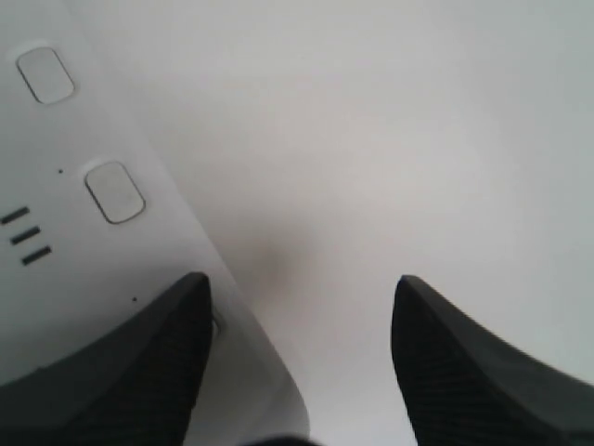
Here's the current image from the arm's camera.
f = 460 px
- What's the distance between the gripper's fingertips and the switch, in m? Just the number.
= 0.062
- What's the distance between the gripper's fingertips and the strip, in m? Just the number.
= 0.057
